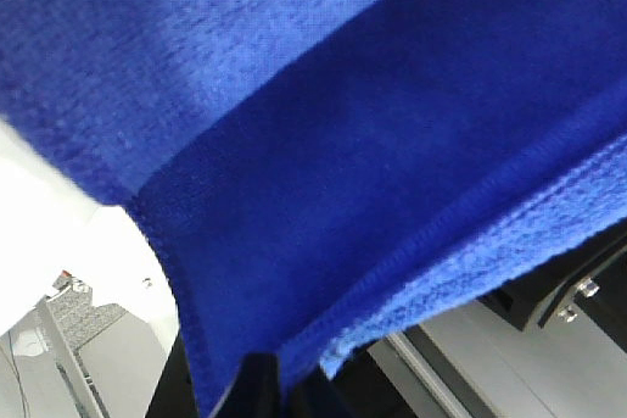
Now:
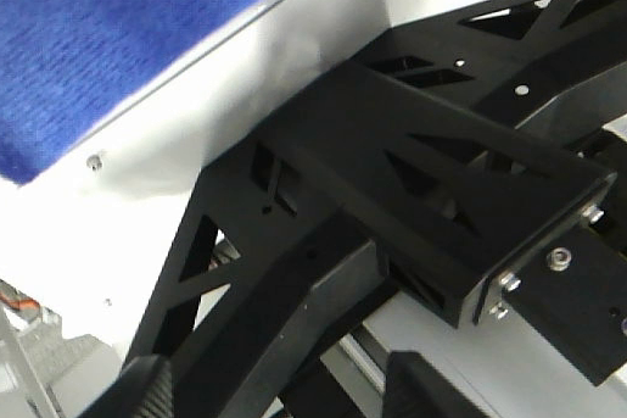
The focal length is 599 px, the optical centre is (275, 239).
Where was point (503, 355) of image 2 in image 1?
[561, 355]
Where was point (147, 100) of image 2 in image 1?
hidden
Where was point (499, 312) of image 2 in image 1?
[569, 316]
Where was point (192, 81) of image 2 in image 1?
hidden
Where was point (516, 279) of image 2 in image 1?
[595, 286]
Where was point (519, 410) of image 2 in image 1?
[576, 413]
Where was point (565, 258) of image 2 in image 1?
out of view
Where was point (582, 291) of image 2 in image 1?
out of view
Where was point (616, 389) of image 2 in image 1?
out of view
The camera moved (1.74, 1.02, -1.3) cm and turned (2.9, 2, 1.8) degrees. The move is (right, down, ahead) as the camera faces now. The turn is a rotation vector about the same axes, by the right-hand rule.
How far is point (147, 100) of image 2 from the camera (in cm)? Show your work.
Match in image 1: hidden, so can't triangulate
Estimated depth ≈ 35.2 cm
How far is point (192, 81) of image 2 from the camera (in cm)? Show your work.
Match in image 1: hidden, so can't triangulate
Estimated depth ≈ 35.9 cm
